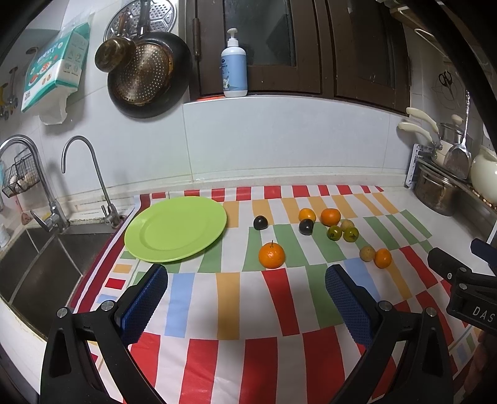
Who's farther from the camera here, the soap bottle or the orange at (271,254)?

soap bottle

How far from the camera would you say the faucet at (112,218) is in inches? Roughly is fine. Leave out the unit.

16

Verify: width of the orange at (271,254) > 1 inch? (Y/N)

Y

